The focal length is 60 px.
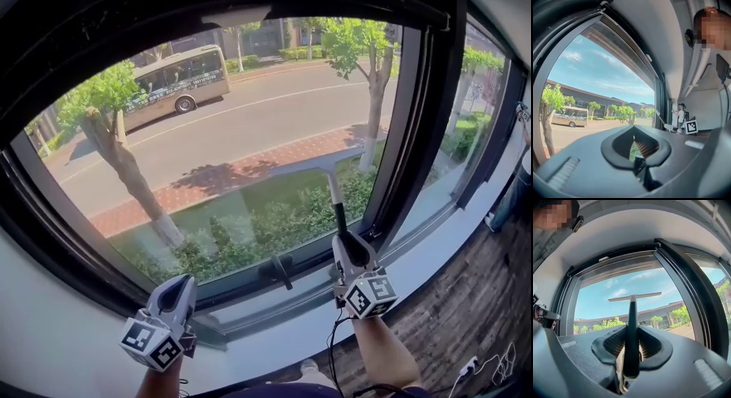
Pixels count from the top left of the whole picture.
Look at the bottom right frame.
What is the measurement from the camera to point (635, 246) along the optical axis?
29.7cm

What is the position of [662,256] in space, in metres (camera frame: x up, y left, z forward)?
(0.253, -0.182, 0.278)

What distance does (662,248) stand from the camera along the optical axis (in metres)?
0.28

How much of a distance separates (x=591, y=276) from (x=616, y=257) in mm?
283

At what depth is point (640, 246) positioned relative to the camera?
29.5cm

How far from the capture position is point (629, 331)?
0.09m

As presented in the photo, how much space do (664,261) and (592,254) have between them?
1.832ft

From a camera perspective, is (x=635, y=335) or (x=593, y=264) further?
(x=593, y=264)

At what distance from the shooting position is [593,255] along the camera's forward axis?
384mm

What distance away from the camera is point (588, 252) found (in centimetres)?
34.6

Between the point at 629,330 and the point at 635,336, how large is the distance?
0.01 metres

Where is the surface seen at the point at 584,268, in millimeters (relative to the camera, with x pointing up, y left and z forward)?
(235, 374, 353)

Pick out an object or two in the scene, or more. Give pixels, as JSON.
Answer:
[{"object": "squeegee", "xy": [632, 316]}]

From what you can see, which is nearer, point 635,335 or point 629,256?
point 635,335

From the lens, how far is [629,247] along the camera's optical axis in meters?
0.30

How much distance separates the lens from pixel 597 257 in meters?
0.32

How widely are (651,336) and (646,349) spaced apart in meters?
0.03
